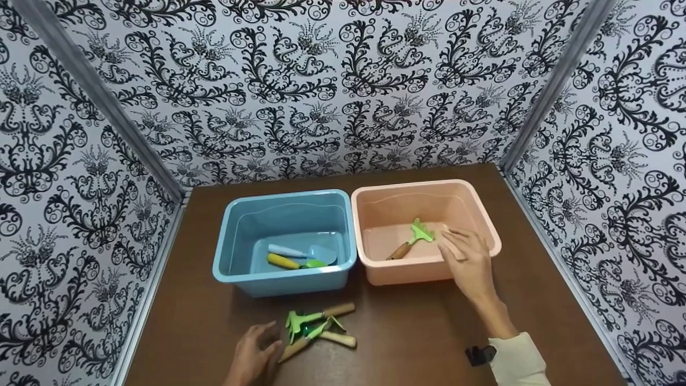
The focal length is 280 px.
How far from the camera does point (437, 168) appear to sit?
1.027 m

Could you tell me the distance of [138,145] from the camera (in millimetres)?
828

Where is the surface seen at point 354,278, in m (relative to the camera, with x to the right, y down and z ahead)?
(0.037, 0.238, 0.757)

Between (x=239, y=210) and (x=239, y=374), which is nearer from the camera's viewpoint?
(x=239, y=374)

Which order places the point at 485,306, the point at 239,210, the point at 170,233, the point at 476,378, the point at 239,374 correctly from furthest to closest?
the point at 170,233
the point at 239,210
the point at 476,378
the point at 239,374
the point at 485,306

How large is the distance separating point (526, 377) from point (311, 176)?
0.781 m

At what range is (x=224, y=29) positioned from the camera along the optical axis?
0.600 meters

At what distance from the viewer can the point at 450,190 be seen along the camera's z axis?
0.773m

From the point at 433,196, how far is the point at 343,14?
1.667 ft

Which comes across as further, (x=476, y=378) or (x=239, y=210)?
(x=239, y=210)

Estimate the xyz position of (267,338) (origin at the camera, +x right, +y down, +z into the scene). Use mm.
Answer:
(-174, 348, 661)

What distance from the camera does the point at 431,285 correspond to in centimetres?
73.5

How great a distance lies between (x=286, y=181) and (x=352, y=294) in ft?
1.535

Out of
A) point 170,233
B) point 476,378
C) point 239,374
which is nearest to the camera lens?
point 239,374

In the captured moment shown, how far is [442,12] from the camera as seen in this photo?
1.990 ft

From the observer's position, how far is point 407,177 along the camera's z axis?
1.010m

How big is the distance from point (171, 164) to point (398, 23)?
804mm

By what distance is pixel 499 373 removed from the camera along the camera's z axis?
0.434m

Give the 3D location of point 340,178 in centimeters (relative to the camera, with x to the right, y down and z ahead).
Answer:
(-0.2, -4.5, 101.1)

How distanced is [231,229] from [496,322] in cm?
60.2

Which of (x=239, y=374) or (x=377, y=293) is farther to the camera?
(x=377, y=293)

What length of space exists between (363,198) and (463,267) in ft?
1.112

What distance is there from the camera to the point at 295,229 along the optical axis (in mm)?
831
